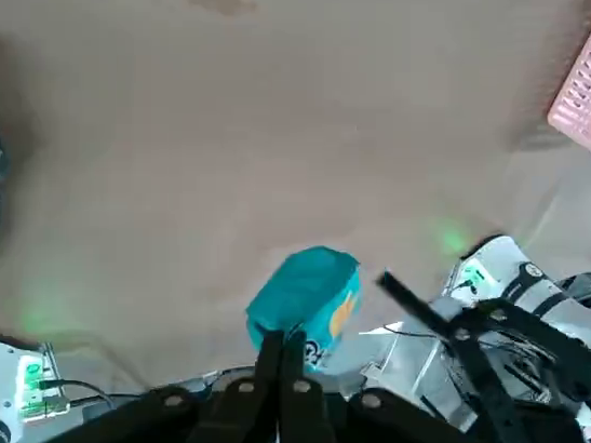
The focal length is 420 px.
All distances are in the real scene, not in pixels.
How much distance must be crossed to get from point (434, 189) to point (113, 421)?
758mm

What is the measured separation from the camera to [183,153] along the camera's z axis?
1.792 ft

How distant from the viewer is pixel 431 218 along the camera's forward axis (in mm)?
834

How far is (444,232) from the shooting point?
0.879 m

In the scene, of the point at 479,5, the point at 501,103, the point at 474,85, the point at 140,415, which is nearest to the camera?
the point at 140,415

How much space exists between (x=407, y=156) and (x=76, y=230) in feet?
1.687

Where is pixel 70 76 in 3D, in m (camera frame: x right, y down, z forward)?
(-0.236, -0.153, 0.443)

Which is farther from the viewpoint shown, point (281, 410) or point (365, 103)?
point (365, 103)

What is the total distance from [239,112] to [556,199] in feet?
2.715

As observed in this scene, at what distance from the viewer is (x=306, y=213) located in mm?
695

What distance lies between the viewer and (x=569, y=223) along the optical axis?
1077mm

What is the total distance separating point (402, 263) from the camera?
89.0 centimetres

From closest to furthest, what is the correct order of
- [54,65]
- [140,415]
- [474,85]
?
1. [140,415]
2. [54,65]
3. [474,85]

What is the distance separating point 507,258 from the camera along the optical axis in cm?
93.2

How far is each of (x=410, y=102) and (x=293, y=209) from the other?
24.6 centimetres

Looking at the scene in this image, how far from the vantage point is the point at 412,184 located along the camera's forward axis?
0.750 metres

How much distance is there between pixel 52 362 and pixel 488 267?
0.877 meters

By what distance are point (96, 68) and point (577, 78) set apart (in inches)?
29.82

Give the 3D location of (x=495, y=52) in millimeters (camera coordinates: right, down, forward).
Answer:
(311, -264, 636)

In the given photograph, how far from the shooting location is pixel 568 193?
98.1 cm

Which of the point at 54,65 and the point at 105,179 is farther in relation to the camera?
the point at 105,179

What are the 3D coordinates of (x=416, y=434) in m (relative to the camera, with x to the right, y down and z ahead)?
(0.026, 0.046, 0.089)

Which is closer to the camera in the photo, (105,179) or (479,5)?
(105,179)
